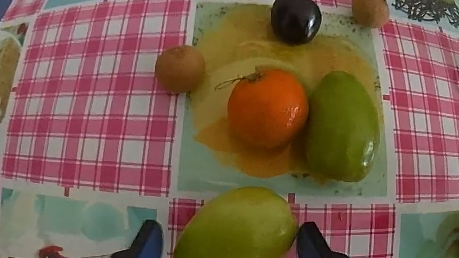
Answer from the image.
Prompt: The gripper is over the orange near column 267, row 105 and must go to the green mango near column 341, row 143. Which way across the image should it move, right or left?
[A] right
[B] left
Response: A

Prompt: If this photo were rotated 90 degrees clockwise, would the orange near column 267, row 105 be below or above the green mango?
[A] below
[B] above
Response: B

